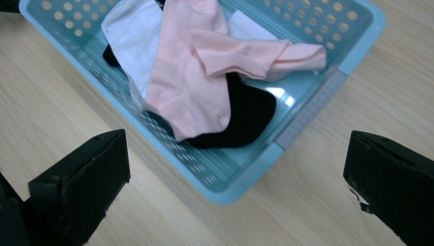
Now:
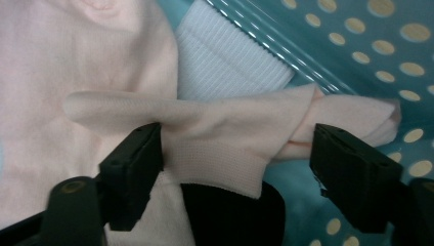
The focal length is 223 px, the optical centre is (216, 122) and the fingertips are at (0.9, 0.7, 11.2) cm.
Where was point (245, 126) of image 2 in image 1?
[258, 51]
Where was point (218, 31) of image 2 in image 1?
[245, 22]
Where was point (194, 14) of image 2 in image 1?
[235, 16]
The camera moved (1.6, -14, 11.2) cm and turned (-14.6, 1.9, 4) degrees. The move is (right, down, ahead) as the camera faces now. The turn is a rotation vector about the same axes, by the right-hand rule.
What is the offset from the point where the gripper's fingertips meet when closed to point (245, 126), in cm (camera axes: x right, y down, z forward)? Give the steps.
Same point in image 1: (258, 51)
Lens distortion: small
Corrected for the turn = (258, 51) rotated by (14.6, -1.9, -4) degrees = (247, -21)
Shift in y = -21 - 126 = -147 px
Pixels from centre = -21 - 122 = -143 px
Depth = (focal length · move down - pixels from centre · move ahead) / shift = (223 · (-14) - (-143) · 11.2) / (-147) = (-3122 - (-1601.6)) / (-147) = -1520.4 / (-147) = 10.3 cm
Right of the camera = (x - centre x) · depth / focal length = (245 - 216) · 10.3 / 223 = 1.3 cm
Down from the camera = (y - centre y) · depth / focal length = (126 - 122) · 10.3 / 223 = 0.2 cm
From the fingertips = (right, down, depth) - fingertips = (1.3, 0.2, 10.3) - (0.9, 0.7, 11.2) = (0.4, -0.5, -0.9) cm
Would closing now pinch that exact spot? yes
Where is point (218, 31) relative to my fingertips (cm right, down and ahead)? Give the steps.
Same point in image 1: (245, 22)
Lens distortion: small
Corrected for the turn = (245, 22) rotated by (14.6, -1.9, -4) degrees = (231, -58)
Shift in y = -58 - 31 = -89 px
Pixels from centre = -58 - 122 = -180 px
Depth = (focal length · move down - pixels from centre · move ahead) / shift = (223 · (-14) - (-180) · 11.2) / (-89) = (-3122 - (-2016)) / (-89) = -1106 / (-89) = 12.4 cm
Right of the camera = (x - centre x) · depth / focal length = (218 - 216) · 12.4 / 223 = 0.1 cm
Down from the camera = (y - centre y) · depth / focal length = (31 - 122) · 12.4 / 223 = -5.1 cm
From the fingertips = (right, down, depth) - fingertips = (0.1, -5.1, 12.4) - (0.9, 0.7, 11.2) = (-0.8, -5.8, 1.2) cm
Would closing now pinch that exact spot? no
